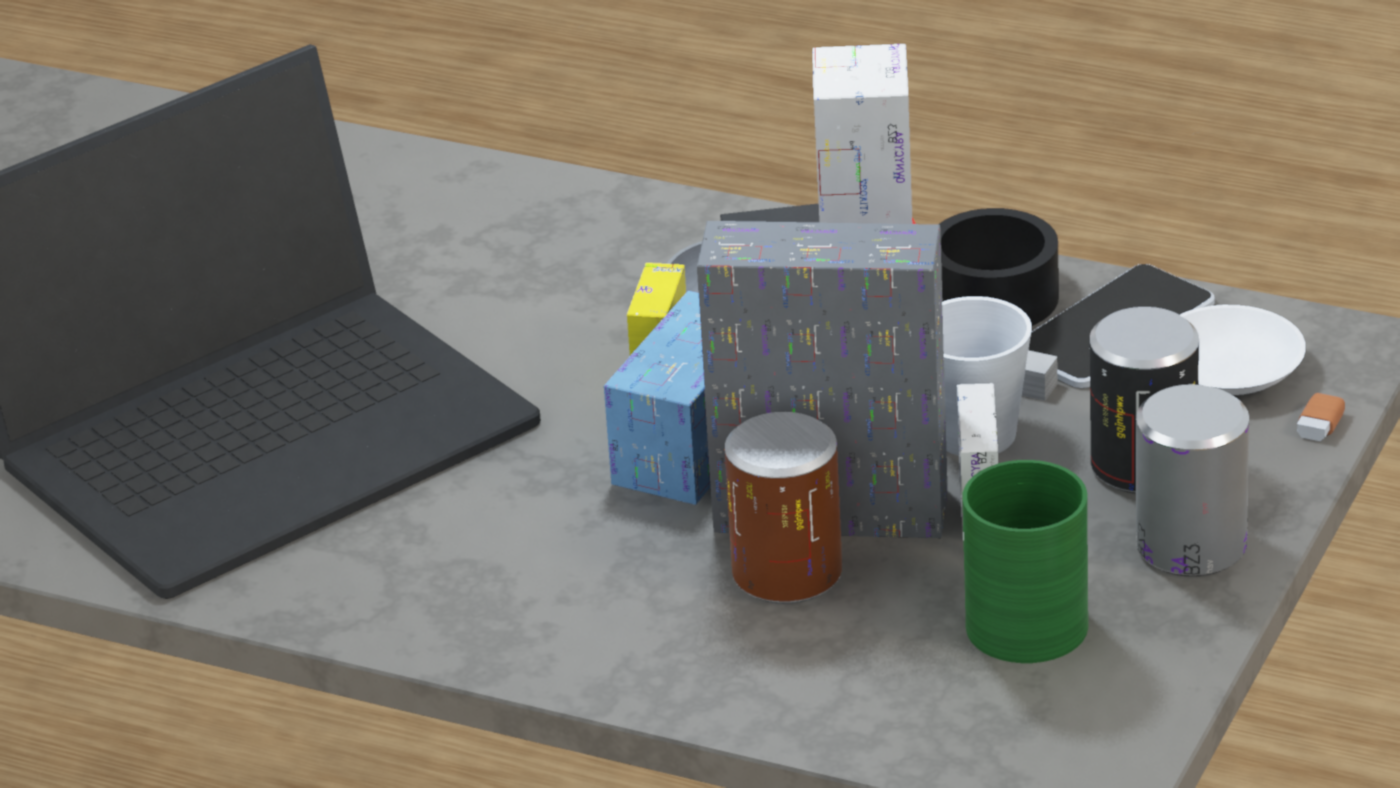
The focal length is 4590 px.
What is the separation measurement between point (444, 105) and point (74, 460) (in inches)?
90.71

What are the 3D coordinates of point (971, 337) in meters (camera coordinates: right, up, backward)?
(0.190, 0.039, -3.210)

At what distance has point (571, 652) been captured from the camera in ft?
9.942

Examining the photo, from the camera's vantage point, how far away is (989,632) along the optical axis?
9.816 ft

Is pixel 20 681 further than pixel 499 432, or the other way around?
pixel 20 681

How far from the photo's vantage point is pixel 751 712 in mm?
2966

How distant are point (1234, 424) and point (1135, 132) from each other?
2.367 metres

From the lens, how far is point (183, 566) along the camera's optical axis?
3.114 m

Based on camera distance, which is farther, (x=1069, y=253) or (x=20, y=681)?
(x=1069, y=253)

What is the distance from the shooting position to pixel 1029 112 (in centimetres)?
540.6

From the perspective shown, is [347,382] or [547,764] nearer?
[347,382]

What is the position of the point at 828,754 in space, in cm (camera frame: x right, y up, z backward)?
(8.2, -23.0, -292.6)

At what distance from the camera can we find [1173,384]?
10.155ft

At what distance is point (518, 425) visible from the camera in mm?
3239

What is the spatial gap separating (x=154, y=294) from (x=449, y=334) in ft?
0.731

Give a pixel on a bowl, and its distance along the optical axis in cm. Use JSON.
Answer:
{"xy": [1244, 347], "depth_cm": 328.2}

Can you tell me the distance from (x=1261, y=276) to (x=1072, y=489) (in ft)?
7.006

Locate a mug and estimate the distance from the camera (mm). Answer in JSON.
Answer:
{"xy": [1025, 561], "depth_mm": 2949}

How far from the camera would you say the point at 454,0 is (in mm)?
5707
